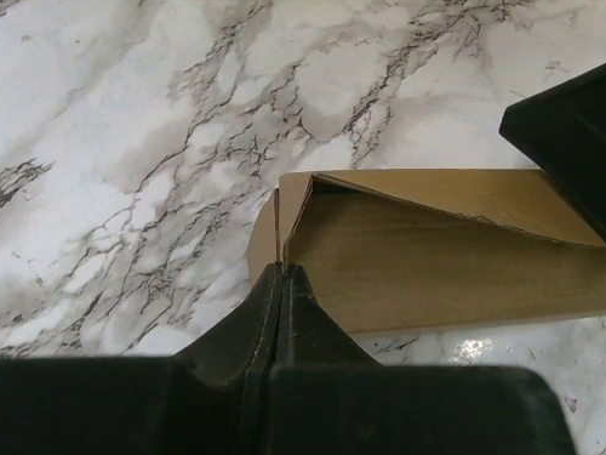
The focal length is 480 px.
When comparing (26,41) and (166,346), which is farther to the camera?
(26,41)

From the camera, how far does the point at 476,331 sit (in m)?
0.255

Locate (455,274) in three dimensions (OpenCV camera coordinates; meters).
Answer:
(0.061, 0.019, 0.190)

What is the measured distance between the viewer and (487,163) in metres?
0.290

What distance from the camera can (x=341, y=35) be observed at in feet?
0.989

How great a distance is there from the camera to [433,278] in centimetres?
18.8

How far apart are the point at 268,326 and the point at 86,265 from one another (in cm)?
16.9

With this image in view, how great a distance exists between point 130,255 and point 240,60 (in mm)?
133

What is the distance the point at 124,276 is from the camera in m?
0.234

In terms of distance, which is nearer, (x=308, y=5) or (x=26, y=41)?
(x=26, y=41)

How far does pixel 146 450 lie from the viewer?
1.29 inches

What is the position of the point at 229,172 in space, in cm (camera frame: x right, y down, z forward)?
(-4.0, -3.0, 26.0)

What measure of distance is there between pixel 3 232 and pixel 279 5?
0.208 metres

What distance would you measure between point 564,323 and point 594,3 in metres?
0.252

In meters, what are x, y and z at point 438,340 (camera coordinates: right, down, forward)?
(0.071, 0.059, 0.250)

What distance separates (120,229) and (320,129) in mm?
124

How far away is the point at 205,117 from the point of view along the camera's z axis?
0.268 metres

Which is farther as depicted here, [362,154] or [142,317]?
[362,154]

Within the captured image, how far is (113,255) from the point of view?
236mm

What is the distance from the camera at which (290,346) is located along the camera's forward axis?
85 mm

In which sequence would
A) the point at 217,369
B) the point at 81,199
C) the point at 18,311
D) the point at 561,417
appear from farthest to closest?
the point at 81,199, the point at 18,311, the point at 217,369, the point at 561,417

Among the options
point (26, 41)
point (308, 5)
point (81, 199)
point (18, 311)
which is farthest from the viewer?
point (308, 5)

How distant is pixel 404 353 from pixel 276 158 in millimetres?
125
